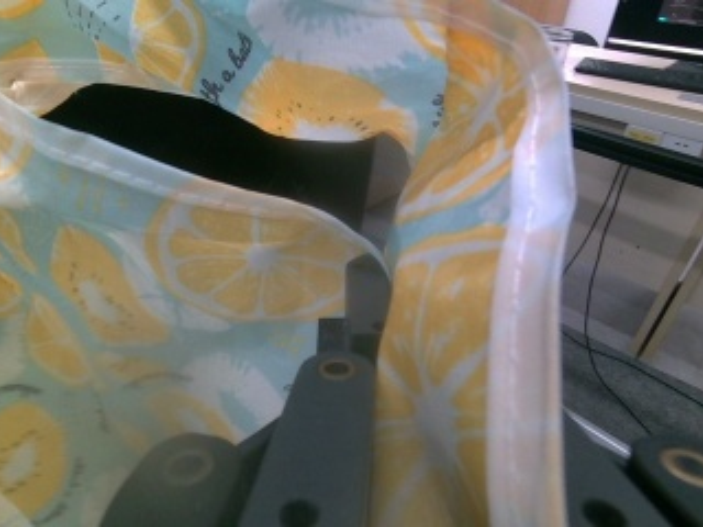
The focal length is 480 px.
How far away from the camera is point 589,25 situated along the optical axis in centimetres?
126.2

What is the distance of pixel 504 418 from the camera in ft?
0.202

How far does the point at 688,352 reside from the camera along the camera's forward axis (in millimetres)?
1504

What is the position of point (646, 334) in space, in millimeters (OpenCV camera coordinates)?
(889, 215, 1449)

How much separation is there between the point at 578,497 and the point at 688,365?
1.751m

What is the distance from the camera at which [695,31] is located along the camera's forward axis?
1096mm

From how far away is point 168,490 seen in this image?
0.054m

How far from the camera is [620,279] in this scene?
150.0 cm

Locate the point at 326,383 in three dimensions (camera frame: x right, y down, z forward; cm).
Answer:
(-0.4, 1.7, 6.9)

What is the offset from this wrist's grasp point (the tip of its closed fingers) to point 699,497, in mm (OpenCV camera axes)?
(33, 20, -58)

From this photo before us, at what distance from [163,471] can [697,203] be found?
1471mm

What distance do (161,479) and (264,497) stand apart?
0.50 inches

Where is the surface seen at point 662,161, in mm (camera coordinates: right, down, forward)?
(516, -170, 798)

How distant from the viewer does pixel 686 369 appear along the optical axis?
4.774 feet

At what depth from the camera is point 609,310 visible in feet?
5.000

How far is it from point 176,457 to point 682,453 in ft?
0.206

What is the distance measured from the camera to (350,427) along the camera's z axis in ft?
0.202

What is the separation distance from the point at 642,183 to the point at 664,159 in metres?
0.525

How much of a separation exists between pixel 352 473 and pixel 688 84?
1220 millimetres
